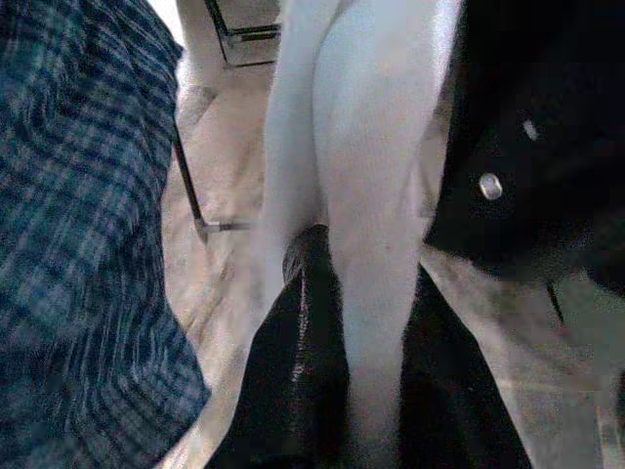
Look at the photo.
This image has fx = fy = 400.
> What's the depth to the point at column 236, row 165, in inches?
38.2 in
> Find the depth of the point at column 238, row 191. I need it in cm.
93.1 cm
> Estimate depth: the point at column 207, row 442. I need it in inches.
27.0 in
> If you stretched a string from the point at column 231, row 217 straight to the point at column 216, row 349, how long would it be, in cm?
29.1 cm
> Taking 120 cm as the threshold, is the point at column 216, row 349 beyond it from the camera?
no
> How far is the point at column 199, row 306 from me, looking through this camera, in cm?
80.9 cm
